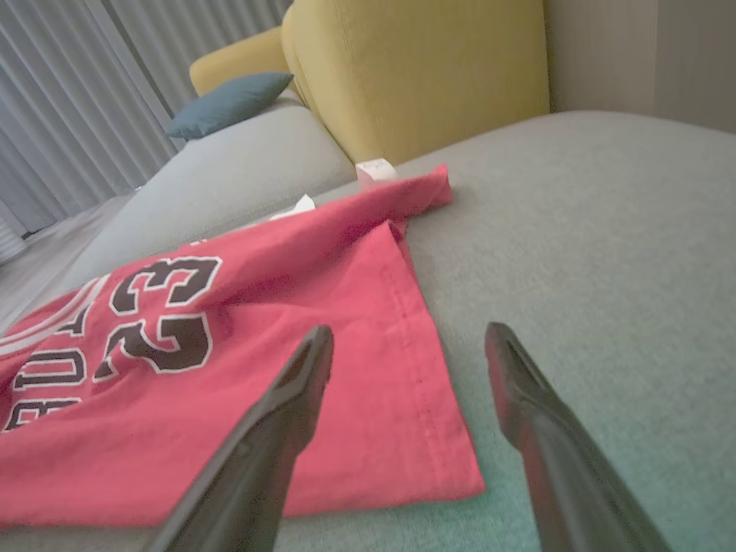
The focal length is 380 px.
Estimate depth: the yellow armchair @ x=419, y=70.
21.0 inches.
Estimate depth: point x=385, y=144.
23.2 inches.
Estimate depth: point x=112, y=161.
137.5 inches.
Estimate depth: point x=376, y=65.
20.9 inches.
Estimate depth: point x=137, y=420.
7.7 inches.
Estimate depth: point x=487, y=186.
12.3 inches.
